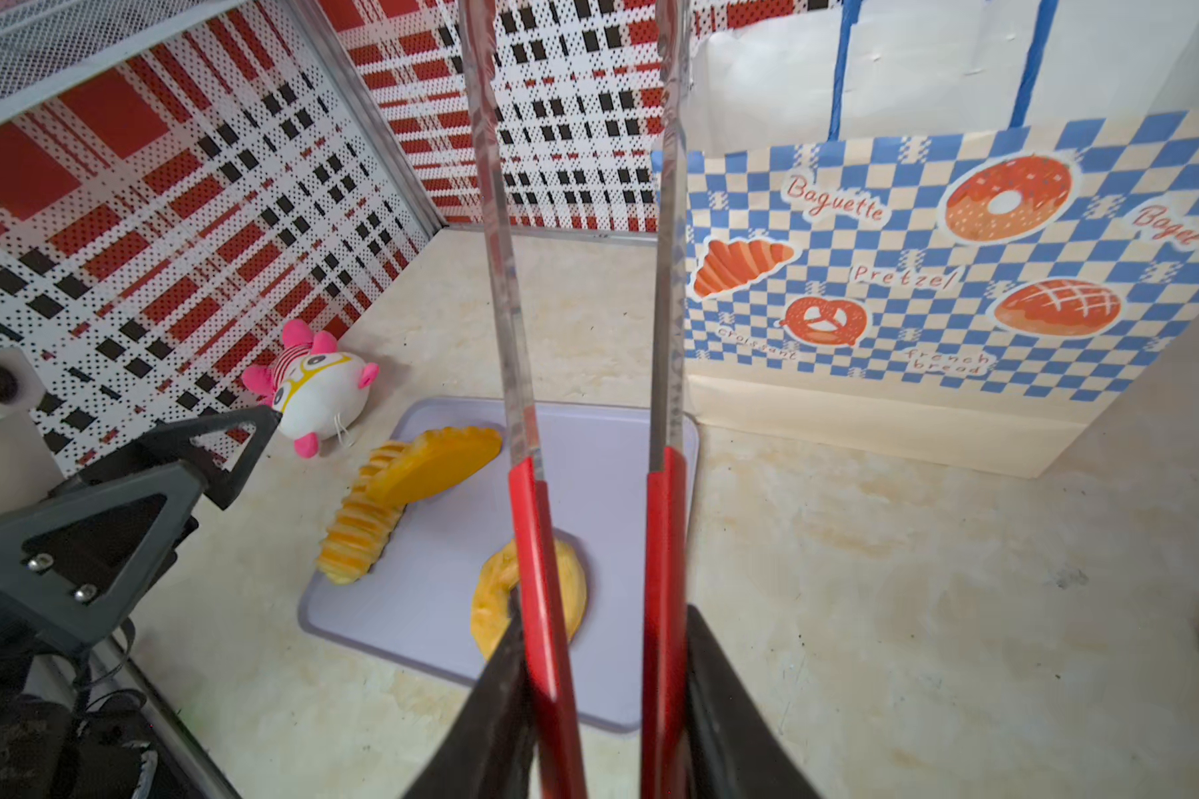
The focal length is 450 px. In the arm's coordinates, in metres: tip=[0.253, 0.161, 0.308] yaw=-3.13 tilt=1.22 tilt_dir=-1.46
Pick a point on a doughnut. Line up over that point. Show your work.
Doughnut: pixel (1016, 195)
Spot straight below the gripper: (599, 645)
Gap right in the picture ≈ 0.192 m
Gap up in the picture ≈ 0.180 m
Picture right, in the arm's axes = (cos(yaw), sin(yaw)) = (cos(-3.13), sin(-3.13)) = (-1.000, -0.012)
Picture up, in the arm's axes = (-sin(yaw), cos(yaw)) = (0.012, -1.000)
Move = gap right * picture right + gap up * picture up = 0.192 * (-1.000, -0.012) + 0.180 * (0.012, -1.000) = (-0.190, -0.182) m
New position = tip + move = (0.253, 0.161) + (-0.190, -0.182) = (0.063, -0.021) m
Length of the move = sqrt((-0.190)^2 + (-0.182)^2) = 0.263 m
Lined up already (within 0.02 m)? 0.263 >= 0.02, so no
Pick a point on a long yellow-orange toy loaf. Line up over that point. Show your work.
Long yellow-orange toy loaf: pixel (363, 525)
Spot straight below the gripper: (599, 645)
Gap right in the picture ≈ -0.316 m
Gap up in the picture ≈ 0.187 m
Picture right, in the arm's axes = (cos(yaw), sin(yaw)) = (cos(-3.13), sin(-3.13)) = (-1.000, -0.012)
Picture up, in the arm's axes = (-sin(yaw), cos(yaw)) = (0.012, -1.000)
Move = gap right * picture right + gap up * picture up = -0.316 * (-1.000, -0.012) + 0.187 * (0.012, -1.000) = (0.318, -0.183) m
New position = tip + move = (0.253, 0.161) + (0.318, -0.183) = (0.571, -0.022) m
Length of the move = sqrt(0.318^2 + (-0.183)^2) = 0.367 m
Lined up already (within 0.02 m)? 0.367 >= 0.02, so no
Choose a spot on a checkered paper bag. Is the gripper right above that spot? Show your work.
Checkered paper bag: pixel (940, 289)
Spot straight below the gripper: (599, 645)
Gap right in the picture ≈ 0.178 m
Gap up in the picture ≈ 0.189 m
Picture right, in the arm's axes = (cos(yaw), sin(yaw)) = (cos(-3.13), sin(-3.13)) = (-1.000, -0.012)
Picture up, in the arm's axes = (-sin(yaw), cos(yaw)) = (0.012, -1.000)
Move = gap right * picture right + gap up * picture up = 0.178 * (-1.000, -0.012) + 0.189 * (0.012, -1.000) = (-0.176, -0.191) m
New position = tip + move = (0.253, 0.161) + (-0.176, -0.191) = (0.077, -0.030) m
Length of the move = sqrt((-0.176)^2 + (-0.191)^2) = 0.260 m
Lined up (within 0.02 m)? 0.260 >= 0.02, so no
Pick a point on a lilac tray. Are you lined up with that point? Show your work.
Lilac tray: pixel (403, 614)
Spot straight below the gripper: (599, 645)
Gap right in the picture ≈ -0.271 m
Gap up in the picture ≈ 0.114 m
Picture right, in the arm's axes = (cos(yaw), sin(yaw)) = (cos(-3.13), sin(-3.13)) = (-1.000, -0.012)
Picture up, in the arm's axes = (-sin(yaw), cos(yaw)) = (0.012, -1.000)
Move = gap right * picture right + gap up * picture up = -0.271 * (-1.000, -0.012) + 0.114 * (0.012, -1.000) = (0.272, -0.111) m
New position = tip + move = (0.253, 0.161) + (0.272, -0.111) = (0.525, 0.050) m
Length of the move = sqrt(0.272^2 + (-0.111)^2) = 0.294 m
Lined up (within 0.02 m)? 0.294 >= 0.02, so no
